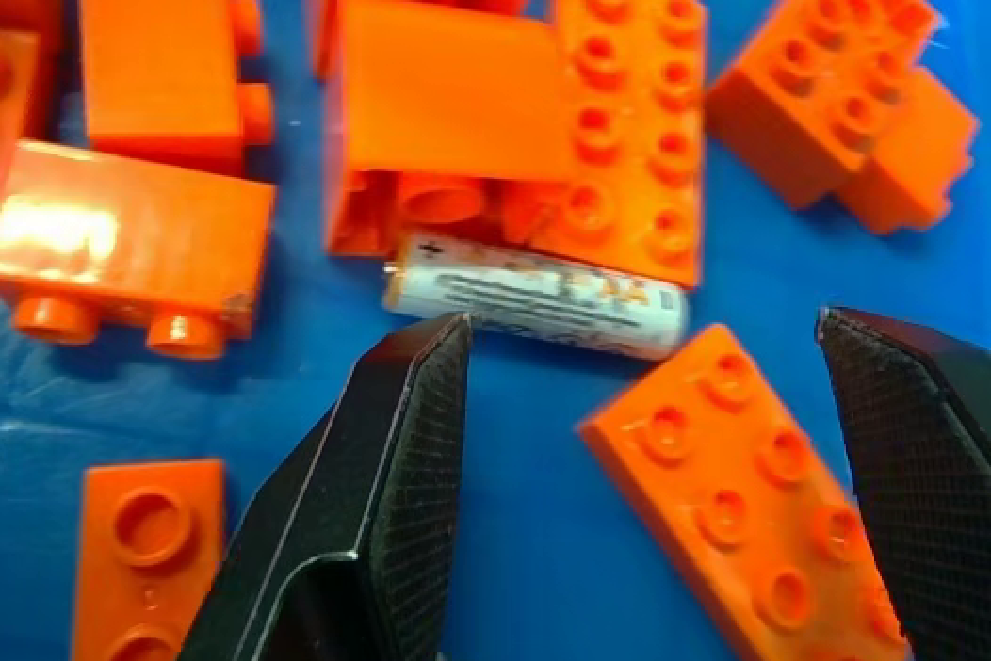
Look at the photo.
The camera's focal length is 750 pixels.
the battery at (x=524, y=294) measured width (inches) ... 0.5
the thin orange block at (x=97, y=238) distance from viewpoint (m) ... 0.093
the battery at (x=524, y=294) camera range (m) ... 0.119
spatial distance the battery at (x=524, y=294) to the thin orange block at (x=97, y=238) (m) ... 0.060
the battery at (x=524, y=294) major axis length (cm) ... 5.0
